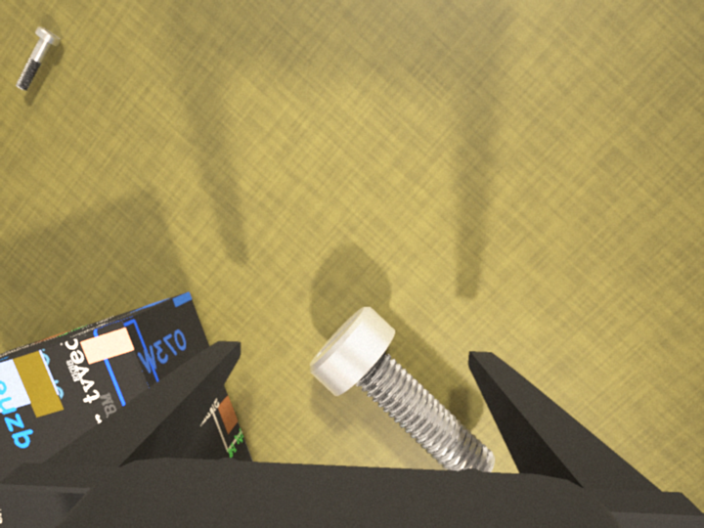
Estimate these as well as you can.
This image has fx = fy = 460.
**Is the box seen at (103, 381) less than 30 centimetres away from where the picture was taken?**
Yes

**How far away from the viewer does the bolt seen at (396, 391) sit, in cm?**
It's roughly 15.3 centimetres from the lens.

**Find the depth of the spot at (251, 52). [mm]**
Somewhere near 164 millimetres.

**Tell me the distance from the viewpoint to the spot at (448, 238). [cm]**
The depth is 16.5 centimetres.

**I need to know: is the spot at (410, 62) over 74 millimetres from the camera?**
Yes

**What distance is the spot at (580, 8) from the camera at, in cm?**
I'd estimate 14.9 centimetres.

